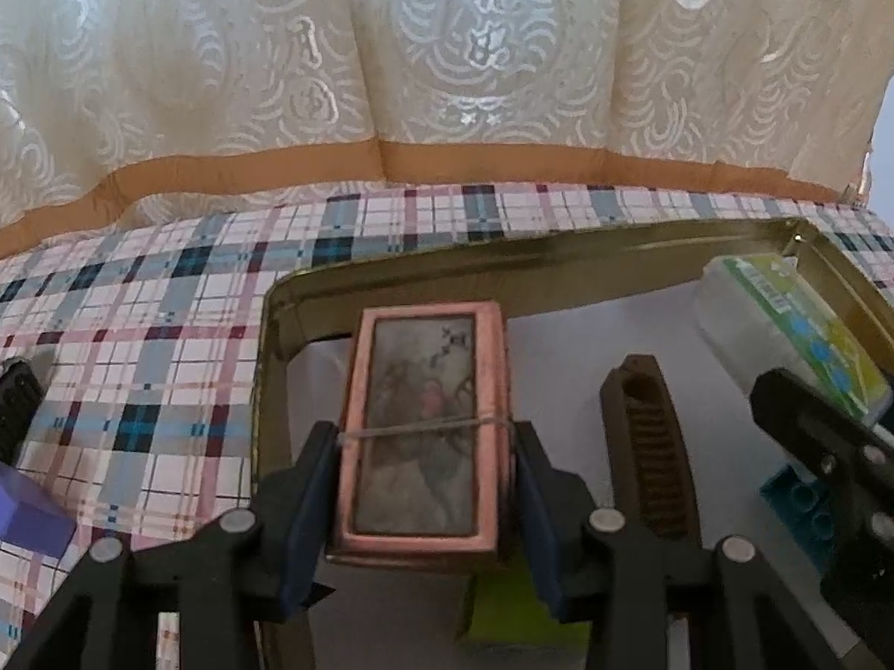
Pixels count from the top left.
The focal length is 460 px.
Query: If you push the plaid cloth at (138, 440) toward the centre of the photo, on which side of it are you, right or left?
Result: left
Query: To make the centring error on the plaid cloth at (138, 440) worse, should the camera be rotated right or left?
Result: right
